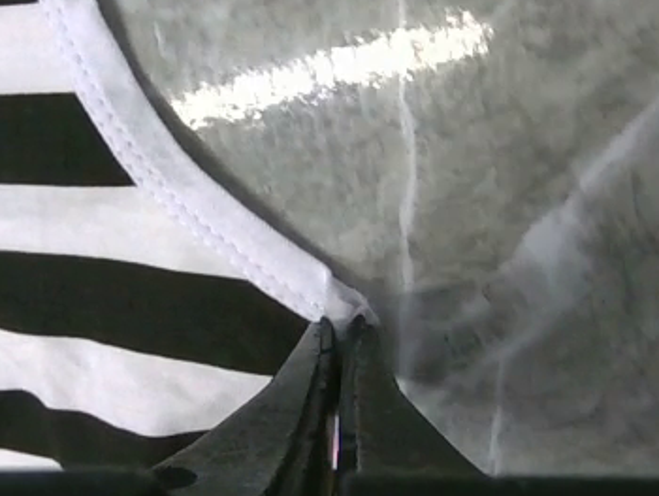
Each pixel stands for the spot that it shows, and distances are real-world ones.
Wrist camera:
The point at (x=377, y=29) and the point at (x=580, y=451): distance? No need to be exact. 9 cm
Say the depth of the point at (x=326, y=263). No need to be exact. 15 cm
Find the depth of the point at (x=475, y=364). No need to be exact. 14 cm
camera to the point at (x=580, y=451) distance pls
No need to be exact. 14 cm
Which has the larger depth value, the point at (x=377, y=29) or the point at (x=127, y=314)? the point at (x=127, y=314)
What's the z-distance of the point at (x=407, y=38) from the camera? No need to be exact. 13 cm
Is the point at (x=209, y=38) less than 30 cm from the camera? yep
